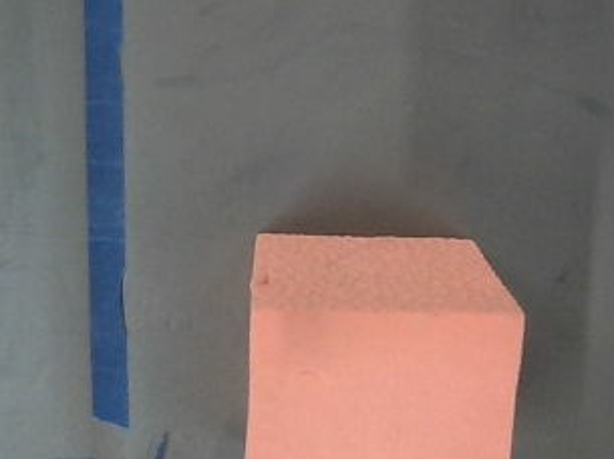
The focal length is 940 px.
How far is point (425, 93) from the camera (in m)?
0.245
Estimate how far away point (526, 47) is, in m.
0.243
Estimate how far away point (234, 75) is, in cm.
24.3
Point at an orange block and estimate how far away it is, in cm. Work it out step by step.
Pixel: (383, 369)
Edge pixels: (249, 403), (512, 418)
Apparent span = sqrt((512 - 249)^2 + (418 - 403)^2) = 263 px
Real span: about 5.5 cm
Distance from the camera = focal length * real span / apparent span = 940 * 5.5 / 263 = 19.7 cm
